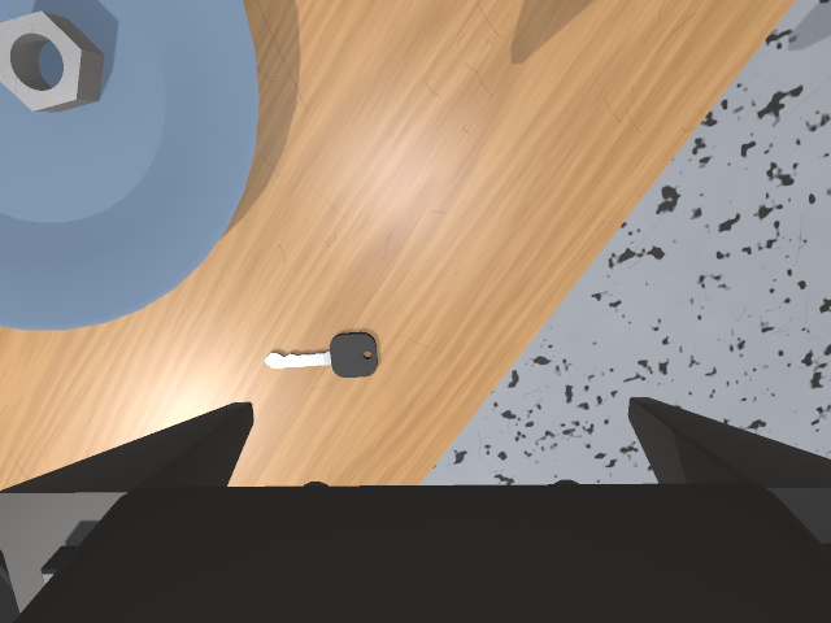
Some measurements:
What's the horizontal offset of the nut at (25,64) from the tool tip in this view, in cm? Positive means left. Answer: 16.4
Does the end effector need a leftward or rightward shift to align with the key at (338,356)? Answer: left
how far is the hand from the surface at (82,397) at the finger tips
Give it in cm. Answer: 22.6
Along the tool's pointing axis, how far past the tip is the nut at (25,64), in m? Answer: 0.117
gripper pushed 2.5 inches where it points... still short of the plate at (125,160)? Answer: yes
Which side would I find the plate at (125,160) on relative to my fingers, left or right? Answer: left
